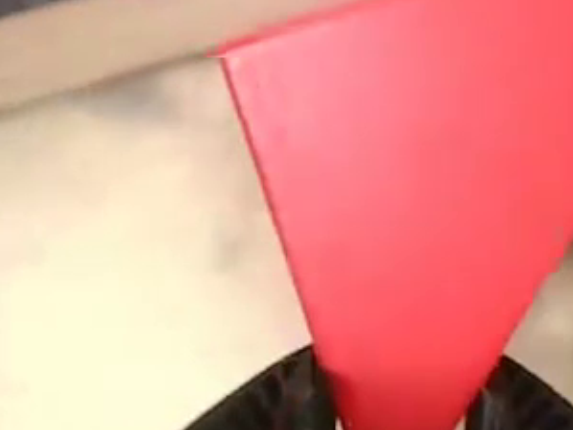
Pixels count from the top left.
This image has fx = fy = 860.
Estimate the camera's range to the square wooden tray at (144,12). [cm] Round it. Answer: 12 cm
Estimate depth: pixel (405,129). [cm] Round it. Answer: 11 cm
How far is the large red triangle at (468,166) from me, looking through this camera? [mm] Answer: 115 mm
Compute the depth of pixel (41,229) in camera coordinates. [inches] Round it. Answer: 5 in
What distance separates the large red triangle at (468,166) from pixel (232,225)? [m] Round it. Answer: 0.04 m
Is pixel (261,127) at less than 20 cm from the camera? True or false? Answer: true
